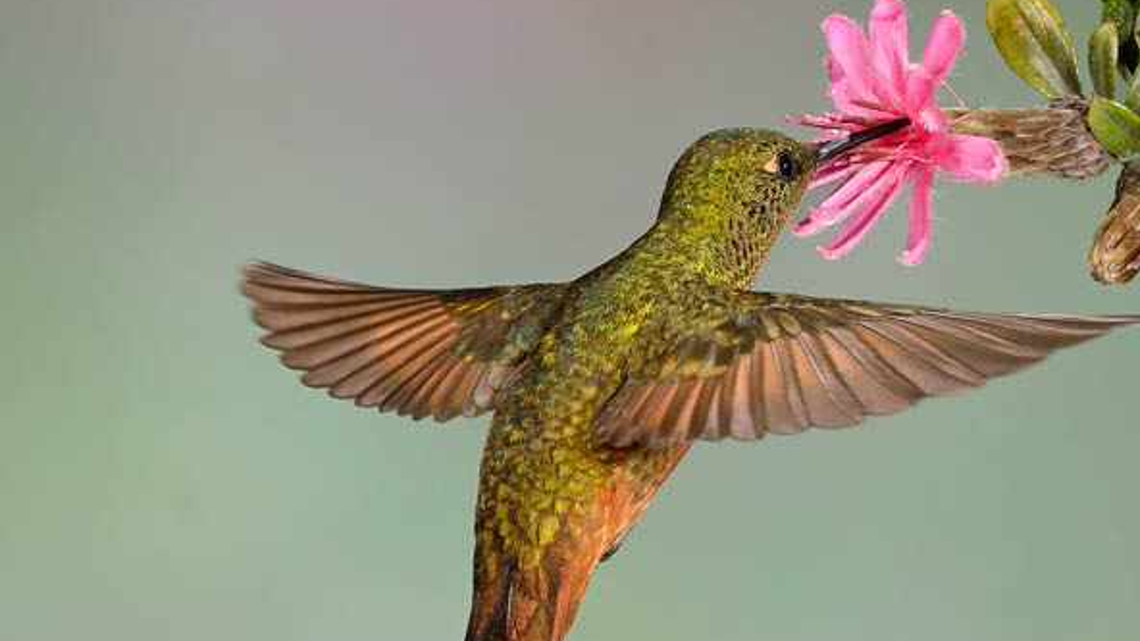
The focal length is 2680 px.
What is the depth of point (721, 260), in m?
0.337
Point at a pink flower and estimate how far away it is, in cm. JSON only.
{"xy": [904, 151], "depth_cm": 32.4}
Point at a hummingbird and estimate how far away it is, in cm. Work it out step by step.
Location: (619, 405)
Edge pixels: (480, 497), (904, 120)
Span in the image = sqrt((904 - 480)^2 + (497 - 120)^2) = 567 px
Real span: about 7.1 cm
Depth = focal length * real span / span in the image = 2680 * 7.1 / 567 = 33.6 cm
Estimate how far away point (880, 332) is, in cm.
30.6
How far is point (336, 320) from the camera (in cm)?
35.2
